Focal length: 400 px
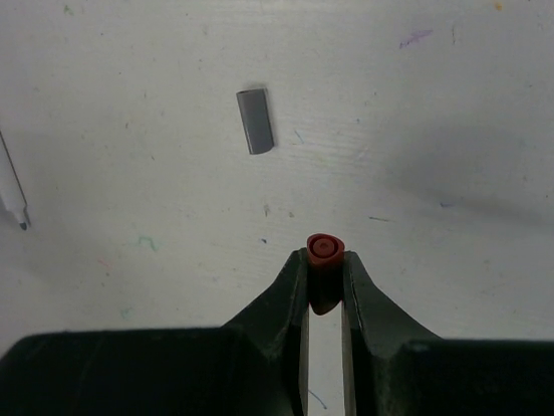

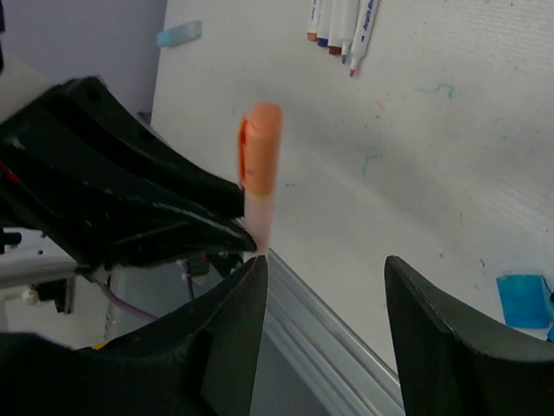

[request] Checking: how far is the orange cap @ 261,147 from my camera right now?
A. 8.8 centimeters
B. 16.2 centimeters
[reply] B
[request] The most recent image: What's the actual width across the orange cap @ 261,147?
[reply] 1.8 centimeters
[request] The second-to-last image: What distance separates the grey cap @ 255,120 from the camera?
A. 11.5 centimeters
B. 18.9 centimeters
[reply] B
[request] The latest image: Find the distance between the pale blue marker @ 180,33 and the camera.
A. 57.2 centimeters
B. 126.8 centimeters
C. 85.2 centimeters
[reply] A
